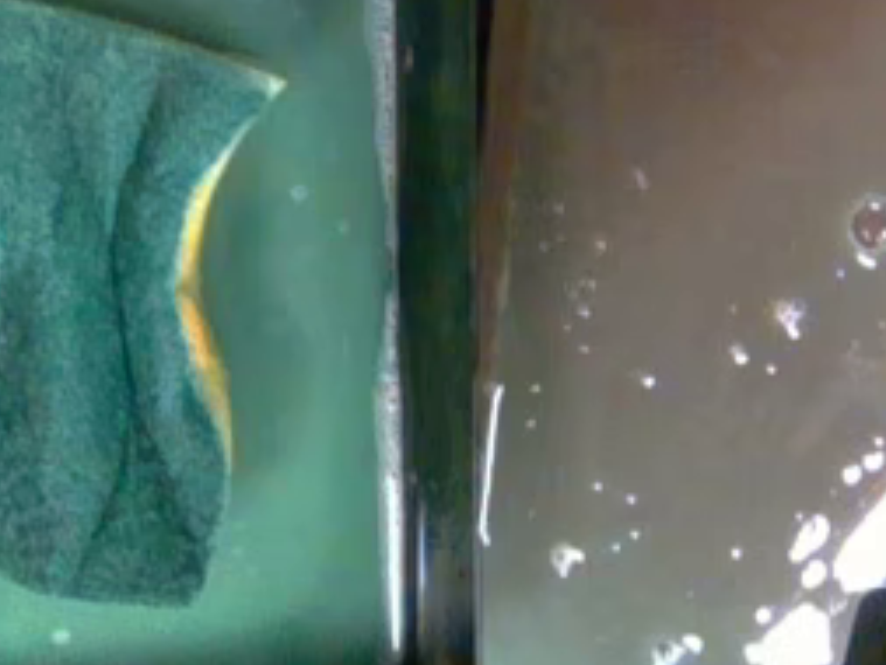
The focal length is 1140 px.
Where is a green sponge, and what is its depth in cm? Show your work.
Pixel: (82, 117)
Edges: (30, 584), (107, 22)
Apparent size = √((107 − 30)² + (584 − 22)²) = 567 px
True size ≈ 11.8 cm
Depth = focal length × true size / apparent size = 1140 × 11.8 / 567 = 23.7 cm
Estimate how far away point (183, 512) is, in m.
0.25
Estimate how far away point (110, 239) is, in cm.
23.6
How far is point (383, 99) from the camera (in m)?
0.26
